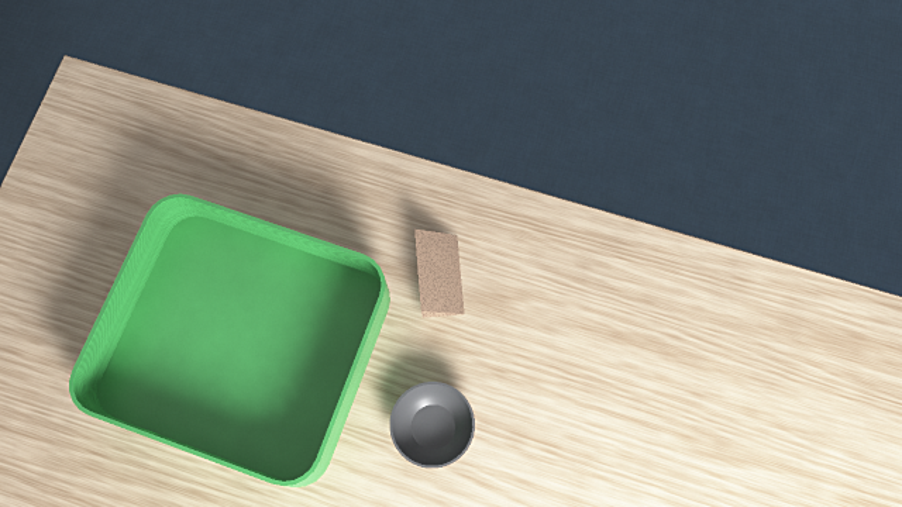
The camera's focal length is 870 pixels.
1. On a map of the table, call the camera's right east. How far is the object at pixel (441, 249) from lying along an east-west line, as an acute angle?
about 85 degrees
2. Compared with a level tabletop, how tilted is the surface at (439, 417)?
about 0 degrees
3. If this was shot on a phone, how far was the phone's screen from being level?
about 16 degrees
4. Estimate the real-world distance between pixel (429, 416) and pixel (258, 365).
about 21 centimetres
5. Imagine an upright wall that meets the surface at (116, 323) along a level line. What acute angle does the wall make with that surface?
about 0 degrees
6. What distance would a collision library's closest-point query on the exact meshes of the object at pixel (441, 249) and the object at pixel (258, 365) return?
about 4 centimetres
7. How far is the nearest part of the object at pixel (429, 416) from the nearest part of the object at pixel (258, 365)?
about 5 centimetres
